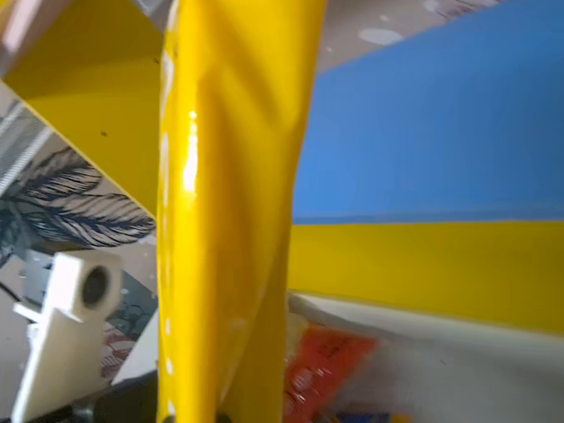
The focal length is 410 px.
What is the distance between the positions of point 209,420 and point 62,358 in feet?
0.547

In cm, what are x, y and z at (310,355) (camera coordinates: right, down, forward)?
(2.1, 11.9, 38.4)

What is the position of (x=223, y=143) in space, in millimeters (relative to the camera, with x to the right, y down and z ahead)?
(-11, -11, 71)

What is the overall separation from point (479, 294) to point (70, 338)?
0.326 meters

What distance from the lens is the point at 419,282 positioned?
42.7 cm

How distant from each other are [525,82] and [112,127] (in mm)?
413

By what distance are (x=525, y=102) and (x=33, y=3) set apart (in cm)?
34.3

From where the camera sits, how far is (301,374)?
375mm

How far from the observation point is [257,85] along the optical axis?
0.243 ft

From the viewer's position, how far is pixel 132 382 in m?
0.228

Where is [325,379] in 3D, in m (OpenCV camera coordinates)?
(0.033, 0.133, 0.372)

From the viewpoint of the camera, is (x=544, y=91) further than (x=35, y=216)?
No

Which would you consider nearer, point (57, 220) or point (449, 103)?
point (449, 103)

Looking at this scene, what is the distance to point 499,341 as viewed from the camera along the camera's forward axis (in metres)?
0.368

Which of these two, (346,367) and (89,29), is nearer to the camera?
(346,367)

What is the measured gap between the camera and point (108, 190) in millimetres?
695

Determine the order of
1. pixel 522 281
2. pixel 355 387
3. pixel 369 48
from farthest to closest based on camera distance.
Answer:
pixel 369 48, pixel 355 387, pixel 522 281

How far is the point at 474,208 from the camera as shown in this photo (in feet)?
0.891

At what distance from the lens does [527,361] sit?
34.9 centimetres

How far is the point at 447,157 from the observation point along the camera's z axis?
0.307 m

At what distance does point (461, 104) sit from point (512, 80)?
0.031 meters

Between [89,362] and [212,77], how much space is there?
0.652 ft

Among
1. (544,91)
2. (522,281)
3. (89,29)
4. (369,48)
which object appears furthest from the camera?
(369,48)
